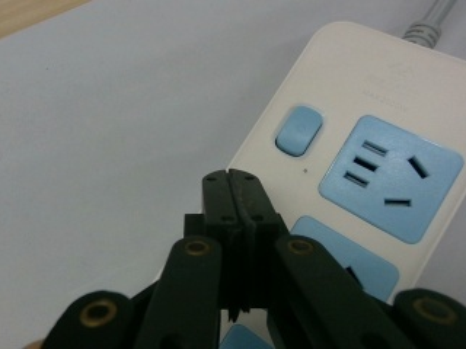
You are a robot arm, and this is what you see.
Q: open gripper how much for the blue switch in cm?
A: 1.2 centimetres
Q: Length of the blue switch (longest side) in cm?
A: 1.8 centimetres
Q: The blue switch — depth?
(a) 16.4 centimetres (b) 11.2 centimetres
A: (b) 11.2 centimetres
